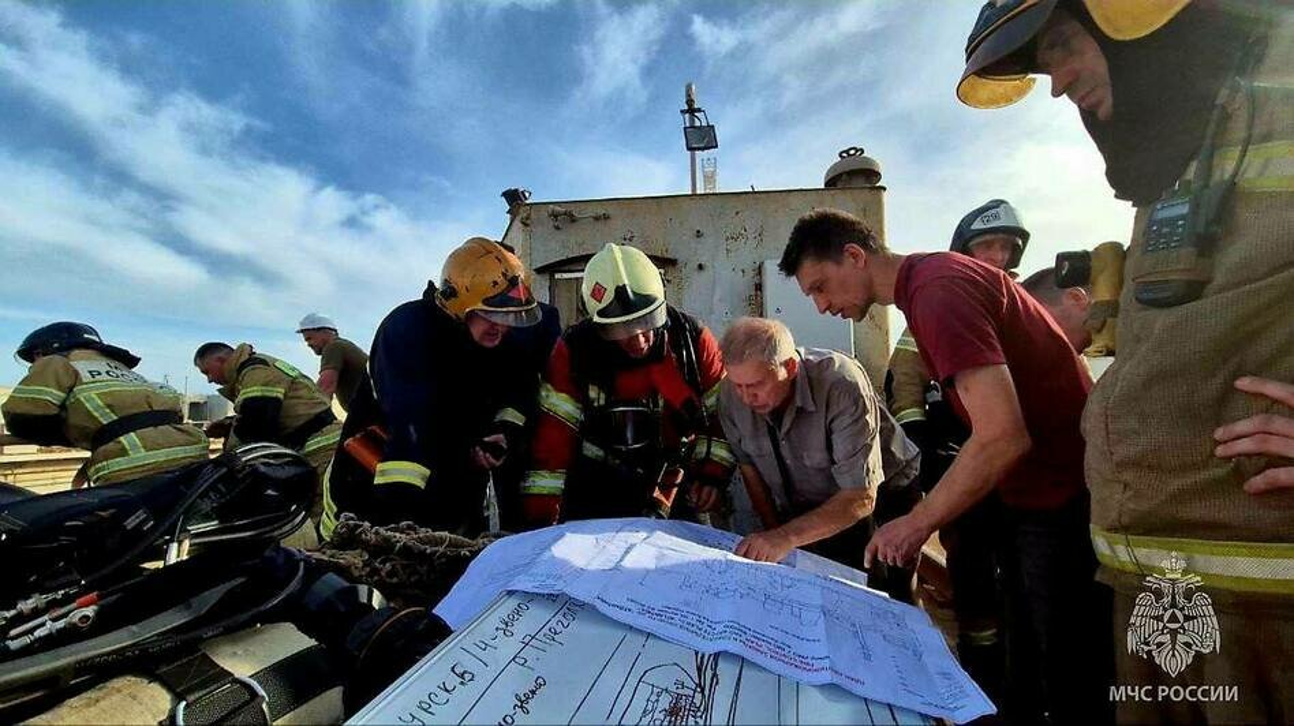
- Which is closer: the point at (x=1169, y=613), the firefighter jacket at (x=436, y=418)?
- The point at (x=1169, y=613).
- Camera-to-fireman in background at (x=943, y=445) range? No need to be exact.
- 2.2 meters.
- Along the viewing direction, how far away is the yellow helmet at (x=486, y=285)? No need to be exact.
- 1.7 meters.
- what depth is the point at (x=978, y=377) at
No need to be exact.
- 1.1 meters.
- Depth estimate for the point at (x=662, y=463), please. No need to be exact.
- 1.9 meters.
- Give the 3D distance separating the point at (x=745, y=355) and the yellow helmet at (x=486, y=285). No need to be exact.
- 0.7 meters.
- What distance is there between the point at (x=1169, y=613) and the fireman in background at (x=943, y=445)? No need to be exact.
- 1.3 meters.
